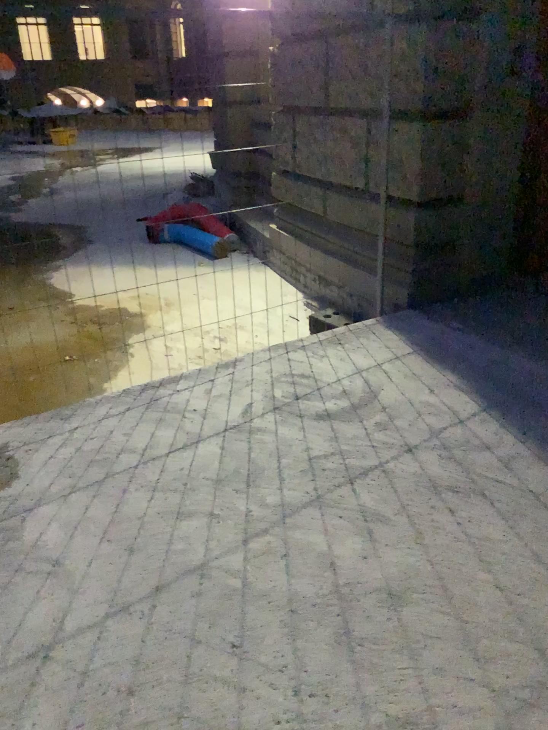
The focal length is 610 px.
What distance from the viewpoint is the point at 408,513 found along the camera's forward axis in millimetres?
2143

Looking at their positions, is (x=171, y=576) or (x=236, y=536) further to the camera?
(x=236, y=536)

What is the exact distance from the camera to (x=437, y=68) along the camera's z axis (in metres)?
3.46

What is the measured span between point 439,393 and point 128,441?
57.5 inches

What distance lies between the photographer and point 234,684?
1.59 m

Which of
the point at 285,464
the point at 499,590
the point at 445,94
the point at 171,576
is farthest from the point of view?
the point at 445,94

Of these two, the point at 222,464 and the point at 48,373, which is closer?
the point at 222,464

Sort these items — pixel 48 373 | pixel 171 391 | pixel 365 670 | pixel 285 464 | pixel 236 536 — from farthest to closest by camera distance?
pixel 48 373
pixel 171 391
pixel 285 464
pixel 236 536
pixel 365 670

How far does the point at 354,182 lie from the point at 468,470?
7.33ft

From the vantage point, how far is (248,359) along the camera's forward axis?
336 centimetres

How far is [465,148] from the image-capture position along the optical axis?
367cm

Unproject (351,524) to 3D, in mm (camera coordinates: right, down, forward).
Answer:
(272, 583, 2107)

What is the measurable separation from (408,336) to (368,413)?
90cm

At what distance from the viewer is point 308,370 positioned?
3.19 metres

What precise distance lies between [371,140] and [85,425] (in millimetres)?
2315

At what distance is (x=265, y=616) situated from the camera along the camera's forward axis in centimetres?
178

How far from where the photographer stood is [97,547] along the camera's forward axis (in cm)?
207

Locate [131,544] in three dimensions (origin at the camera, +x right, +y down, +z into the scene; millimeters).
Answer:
(-485, 644, 2078)

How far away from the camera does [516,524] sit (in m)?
2.05

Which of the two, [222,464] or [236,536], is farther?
[222,464]

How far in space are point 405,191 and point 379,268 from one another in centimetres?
49

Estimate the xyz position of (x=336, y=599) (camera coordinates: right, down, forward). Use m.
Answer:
(0.19, 0.73, 1.82)

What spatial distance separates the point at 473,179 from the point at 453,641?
2922 millimetres
